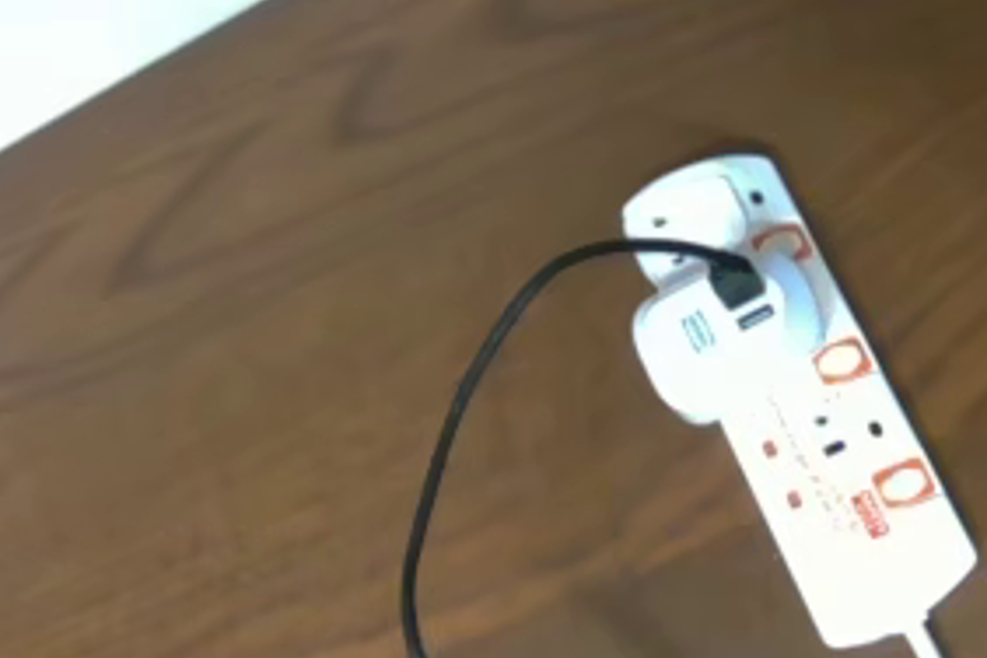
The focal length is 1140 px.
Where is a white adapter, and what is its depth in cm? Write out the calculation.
Location: (757, 348)
Opposite edges: (662, 177), (904, 627)
Size in pixels = √((904 - 662)² + (627 - 177)²) = 511 px
Physical size ≈ 20.6 cm
Depth = focal length × physical size / size in pixels = 1140 × 20.6 / 511 = 46.0 cm
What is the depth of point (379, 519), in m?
0.509
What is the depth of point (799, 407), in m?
0.447
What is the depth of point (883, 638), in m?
0.443
